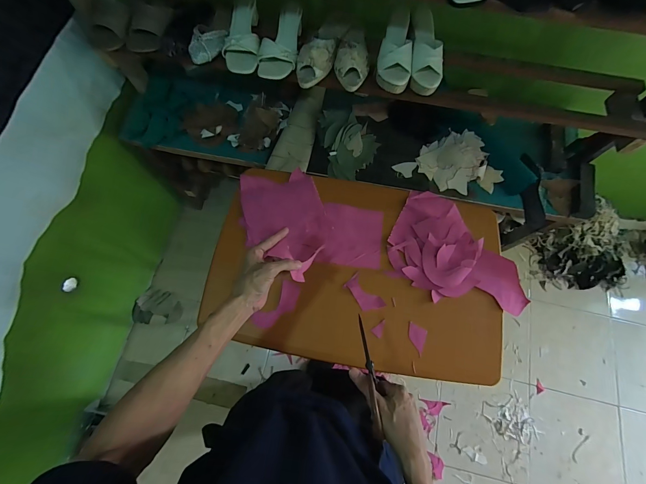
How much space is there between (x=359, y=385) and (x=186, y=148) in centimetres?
88.1

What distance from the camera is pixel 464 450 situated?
121.5 cm

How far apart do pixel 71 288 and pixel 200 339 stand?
86.0 cm

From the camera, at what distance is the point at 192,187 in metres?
1.35

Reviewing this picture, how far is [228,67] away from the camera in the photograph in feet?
2.42

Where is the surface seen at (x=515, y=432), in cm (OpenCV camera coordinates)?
(81.4, 80.5, 123.0)

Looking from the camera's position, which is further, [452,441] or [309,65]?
[452,441]

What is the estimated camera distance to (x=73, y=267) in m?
0.96

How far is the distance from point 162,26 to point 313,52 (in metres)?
0.42

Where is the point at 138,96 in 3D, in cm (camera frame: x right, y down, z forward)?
(-64.1, -50.6, 101.4)

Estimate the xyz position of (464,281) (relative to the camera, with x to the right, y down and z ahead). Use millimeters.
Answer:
(358, 101, 735)

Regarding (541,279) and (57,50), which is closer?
(57,50)

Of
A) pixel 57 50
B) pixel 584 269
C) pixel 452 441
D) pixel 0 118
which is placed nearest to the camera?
pixel 0 118

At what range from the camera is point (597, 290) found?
4.619 feet

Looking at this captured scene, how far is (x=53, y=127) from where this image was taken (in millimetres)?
781

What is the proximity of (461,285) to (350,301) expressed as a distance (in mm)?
284

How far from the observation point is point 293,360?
1.33 m

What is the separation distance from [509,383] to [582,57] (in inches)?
49.61

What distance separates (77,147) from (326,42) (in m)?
0.78

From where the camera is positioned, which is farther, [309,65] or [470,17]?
[470,17]

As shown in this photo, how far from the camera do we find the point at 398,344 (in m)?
0.69

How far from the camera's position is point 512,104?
40.58 inches

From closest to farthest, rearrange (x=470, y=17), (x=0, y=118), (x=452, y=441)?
(x=0, y=118), (x=470, y=17), (x=452, y=441)
